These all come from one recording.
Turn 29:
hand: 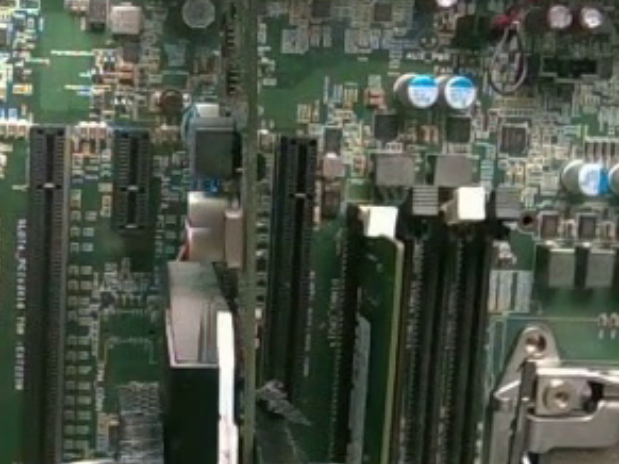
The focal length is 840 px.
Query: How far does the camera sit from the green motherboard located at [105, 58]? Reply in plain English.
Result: Approximately 20.2 cm.
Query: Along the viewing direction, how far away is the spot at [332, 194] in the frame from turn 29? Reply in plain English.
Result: About 22.0 cm.
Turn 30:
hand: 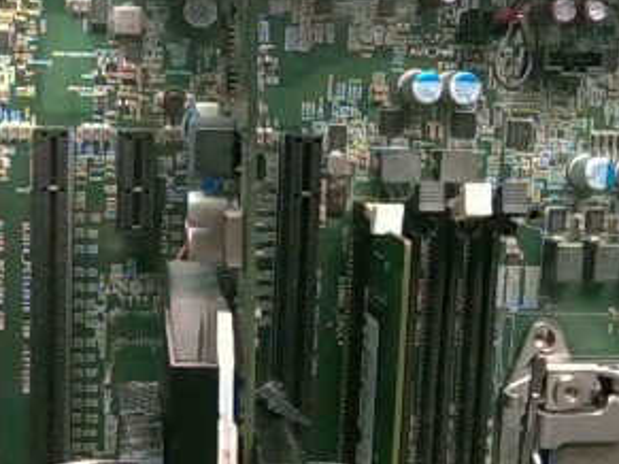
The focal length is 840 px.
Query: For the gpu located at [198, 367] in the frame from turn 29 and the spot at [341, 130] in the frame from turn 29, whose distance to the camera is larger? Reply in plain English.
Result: Looks like the spot at [341, 130] in the frame from turn 29.
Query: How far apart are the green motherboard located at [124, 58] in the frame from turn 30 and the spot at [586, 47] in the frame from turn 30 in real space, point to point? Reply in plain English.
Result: Approximately 11.8 cm.
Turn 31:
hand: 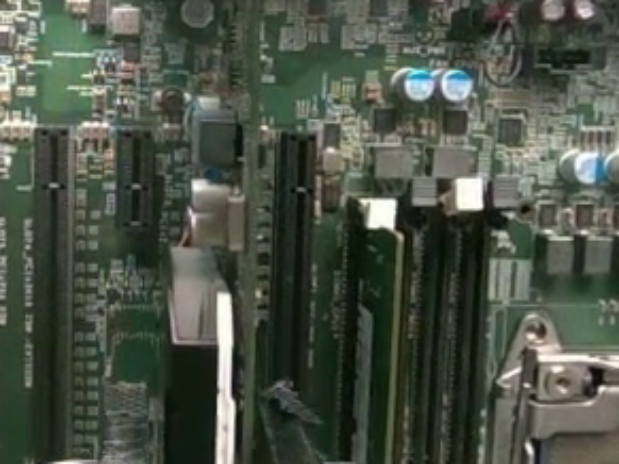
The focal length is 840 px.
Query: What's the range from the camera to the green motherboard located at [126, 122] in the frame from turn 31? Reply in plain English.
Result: Estimated at 20.9 cm.
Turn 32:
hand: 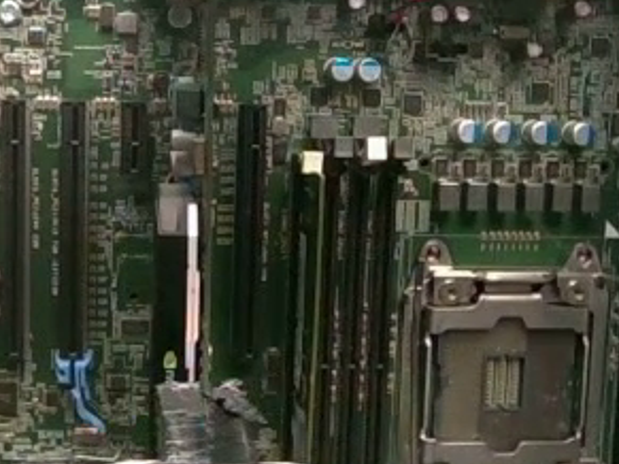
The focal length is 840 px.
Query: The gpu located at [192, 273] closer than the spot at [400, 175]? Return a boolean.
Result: True
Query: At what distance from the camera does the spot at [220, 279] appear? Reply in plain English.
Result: Roughly 30.0 cm.
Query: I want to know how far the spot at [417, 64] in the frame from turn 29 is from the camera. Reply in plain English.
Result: Maybe 21.8 cm.
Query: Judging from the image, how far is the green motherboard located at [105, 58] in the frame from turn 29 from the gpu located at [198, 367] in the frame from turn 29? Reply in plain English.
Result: Around 10.5 cm, point to point.
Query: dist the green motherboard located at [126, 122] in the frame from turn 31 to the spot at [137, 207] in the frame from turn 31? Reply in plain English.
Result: approx 2.2 cm
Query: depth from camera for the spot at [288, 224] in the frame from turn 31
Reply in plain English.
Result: Somewhere near 21.5 cm.
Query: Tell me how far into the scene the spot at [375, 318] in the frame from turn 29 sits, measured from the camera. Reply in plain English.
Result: Around 21.4 cm.
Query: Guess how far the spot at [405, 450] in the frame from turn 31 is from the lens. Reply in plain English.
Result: Depth: 23.8 cm.
